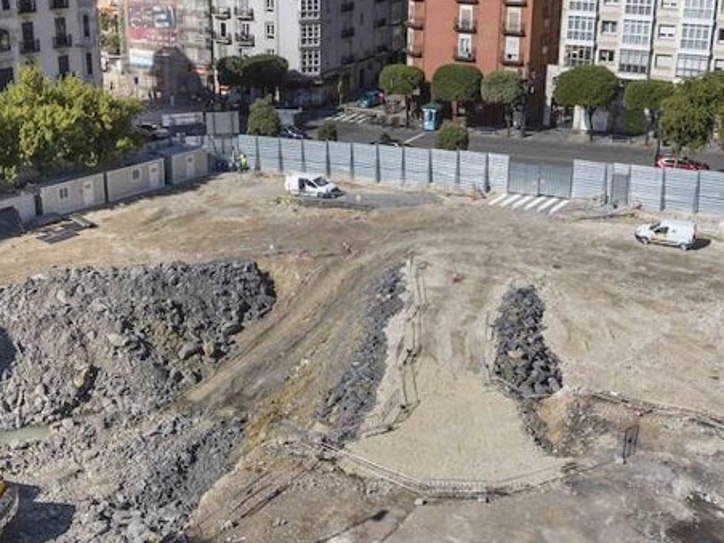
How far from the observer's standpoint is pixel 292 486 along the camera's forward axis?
35219mm

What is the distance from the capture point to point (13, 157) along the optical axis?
195 feet

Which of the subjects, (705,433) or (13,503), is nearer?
(13,503)

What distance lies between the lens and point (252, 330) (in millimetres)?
50806

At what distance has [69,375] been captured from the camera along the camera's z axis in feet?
150

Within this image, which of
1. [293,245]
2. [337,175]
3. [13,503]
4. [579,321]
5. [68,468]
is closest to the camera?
[13,503]

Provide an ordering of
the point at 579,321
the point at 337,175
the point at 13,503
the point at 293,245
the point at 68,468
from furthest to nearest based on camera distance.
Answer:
the point at 337,175 > the point at 293,245 > the point at 579,321 > the point at 68,468 > the point at 13,503

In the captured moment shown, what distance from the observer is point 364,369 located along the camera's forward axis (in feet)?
144

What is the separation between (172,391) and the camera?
45889mm

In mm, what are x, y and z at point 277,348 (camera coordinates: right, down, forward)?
(-4202, 3665, 48245)

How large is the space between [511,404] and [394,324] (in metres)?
7.96

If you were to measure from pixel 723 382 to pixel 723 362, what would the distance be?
167 centimetres

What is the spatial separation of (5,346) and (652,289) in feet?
104

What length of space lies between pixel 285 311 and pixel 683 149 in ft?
139

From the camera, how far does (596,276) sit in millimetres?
53213

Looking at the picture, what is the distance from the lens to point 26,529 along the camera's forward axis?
113 feet

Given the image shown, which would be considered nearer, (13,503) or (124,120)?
(13,503)

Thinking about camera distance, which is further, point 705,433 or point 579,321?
point 579,321

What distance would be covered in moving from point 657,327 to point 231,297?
66.9 ft

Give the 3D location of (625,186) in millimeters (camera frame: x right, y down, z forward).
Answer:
(15853, -5336, 64182)

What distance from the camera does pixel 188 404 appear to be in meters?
44.7

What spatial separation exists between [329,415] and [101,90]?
37285 mm

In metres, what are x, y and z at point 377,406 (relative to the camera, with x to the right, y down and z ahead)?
(0.44, 5.40, 41.28)
